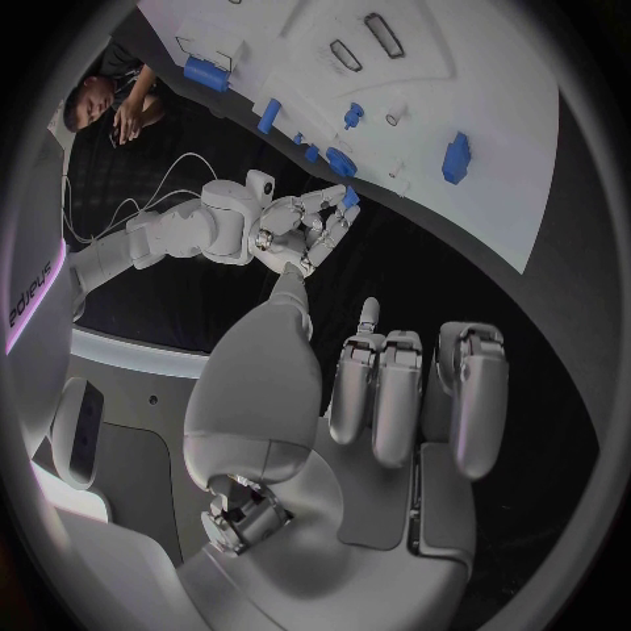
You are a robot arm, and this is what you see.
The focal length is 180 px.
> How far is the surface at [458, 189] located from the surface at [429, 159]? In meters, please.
0.036
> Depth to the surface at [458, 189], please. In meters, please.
0.119
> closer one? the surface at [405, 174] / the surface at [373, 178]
surface at [405, 174]
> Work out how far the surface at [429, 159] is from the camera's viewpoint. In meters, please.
0.119
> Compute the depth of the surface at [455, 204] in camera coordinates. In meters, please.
0.140
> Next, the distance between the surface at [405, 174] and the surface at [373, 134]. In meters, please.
0.056
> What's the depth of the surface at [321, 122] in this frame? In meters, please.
0.180
